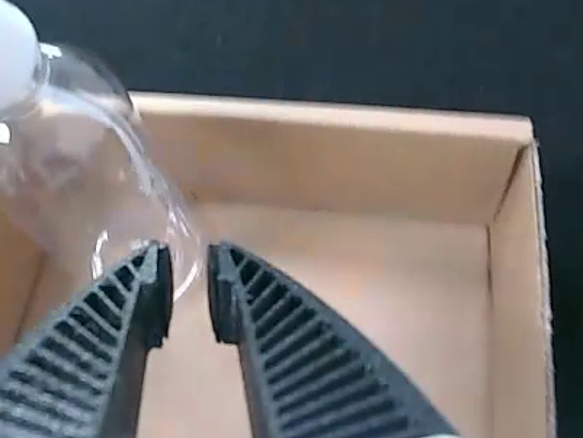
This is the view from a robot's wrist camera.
Which is nearest the camera out of the point at (73, 104) and the point at (63, 288)?
=> the point at (73, 104)
Which is nearest the camera out of the point at (377, 162) and the point at (477, 60)?
=> the point at (377, 162)
Which is nearest the camera out of the point at (256, 368) and the point at (461, 138)?
=> the point at (256, 368)
Give me the range from the camera to the point at (499, 408).
=> ~7.3 in
How much distance lies between the point at (73, 104) and the point at (256, 368), point to point?
=> ~3.0 in
Next, the distance between the point at (477, 60) and the point at (63, 288).
=> ~6.5 in
